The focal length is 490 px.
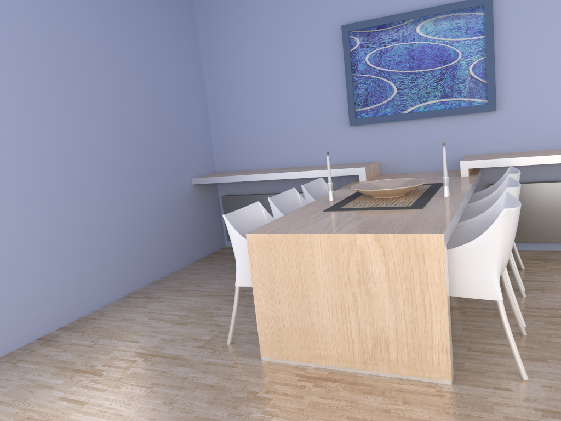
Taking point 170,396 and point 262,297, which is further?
point 262,297

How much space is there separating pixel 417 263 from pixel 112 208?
270 centimetres

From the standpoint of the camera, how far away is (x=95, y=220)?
384cm

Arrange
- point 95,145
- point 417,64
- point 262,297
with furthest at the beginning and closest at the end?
point 417,64, point 95,145, point 262,297

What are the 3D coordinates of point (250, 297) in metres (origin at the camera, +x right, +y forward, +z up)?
(-0.23, 3.71, -0.67)

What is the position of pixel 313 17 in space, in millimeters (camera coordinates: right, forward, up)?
(306, 4556, 1806)

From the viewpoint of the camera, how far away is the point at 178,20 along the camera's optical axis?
483 centimetres

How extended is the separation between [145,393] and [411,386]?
51.8 inches

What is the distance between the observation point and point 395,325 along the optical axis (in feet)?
7.56

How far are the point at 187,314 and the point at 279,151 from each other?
2103 mm

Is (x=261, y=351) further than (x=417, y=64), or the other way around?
(x=417, y=64)

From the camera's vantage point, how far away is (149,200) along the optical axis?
14.4 feet

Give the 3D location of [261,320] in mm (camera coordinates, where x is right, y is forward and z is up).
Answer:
(-106, 2636, -599)

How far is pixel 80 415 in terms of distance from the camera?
2.33 m

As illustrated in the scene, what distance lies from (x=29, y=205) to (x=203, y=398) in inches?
74.9

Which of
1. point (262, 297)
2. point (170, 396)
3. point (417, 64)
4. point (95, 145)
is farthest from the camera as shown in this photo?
point (417, 64)

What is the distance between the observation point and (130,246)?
4.17 metres

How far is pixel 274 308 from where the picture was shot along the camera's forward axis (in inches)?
102

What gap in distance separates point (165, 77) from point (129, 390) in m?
3.06

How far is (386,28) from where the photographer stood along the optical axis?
422 cm

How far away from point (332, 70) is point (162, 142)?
1.74 m

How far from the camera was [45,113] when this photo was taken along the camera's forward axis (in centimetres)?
345
